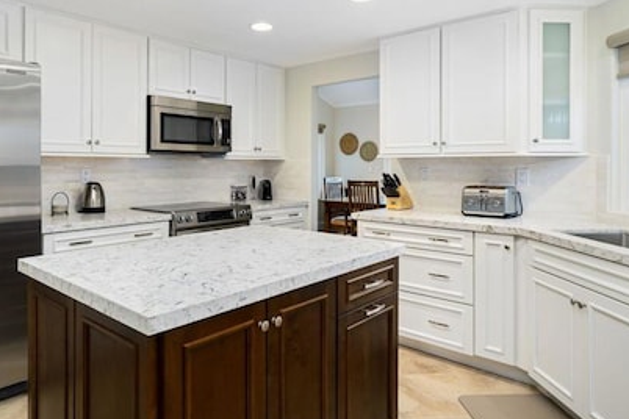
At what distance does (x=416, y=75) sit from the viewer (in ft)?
10.4

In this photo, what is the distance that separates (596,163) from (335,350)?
223cm

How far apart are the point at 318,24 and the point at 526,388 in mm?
2661

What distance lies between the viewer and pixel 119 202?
3.53m

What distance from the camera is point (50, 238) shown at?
98.9 inches

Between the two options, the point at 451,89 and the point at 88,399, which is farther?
the point at 451,89

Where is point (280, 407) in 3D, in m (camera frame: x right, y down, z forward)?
(-0.11, 0.61, 1.44)

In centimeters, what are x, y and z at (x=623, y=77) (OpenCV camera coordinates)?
(183, -80, 261)

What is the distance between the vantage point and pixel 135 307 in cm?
109

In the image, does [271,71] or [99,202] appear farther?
[271,71]

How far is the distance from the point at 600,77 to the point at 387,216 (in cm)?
159

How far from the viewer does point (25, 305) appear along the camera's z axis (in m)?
2.41

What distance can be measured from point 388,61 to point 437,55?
1.28 feet

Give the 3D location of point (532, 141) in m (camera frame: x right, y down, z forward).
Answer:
(1.38, -0.44, 2.80)

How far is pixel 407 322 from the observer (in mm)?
3120

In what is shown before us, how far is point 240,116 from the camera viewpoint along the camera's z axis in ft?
13.3

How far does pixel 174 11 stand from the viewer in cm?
276

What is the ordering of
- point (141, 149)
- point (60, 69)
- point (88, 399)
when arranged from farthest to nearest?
point (141, 149)
point (60, 69)
point (88, 399)

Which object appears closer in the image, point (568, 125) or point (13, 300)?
point (13, 300)

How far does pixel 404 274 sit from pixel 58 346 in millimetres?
2202

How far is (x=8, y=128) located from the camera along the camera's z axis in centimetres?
224

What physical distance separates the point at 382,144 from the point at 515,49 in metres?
1.11

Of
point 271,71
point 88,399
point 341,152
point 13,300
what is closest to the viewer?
point 88,399
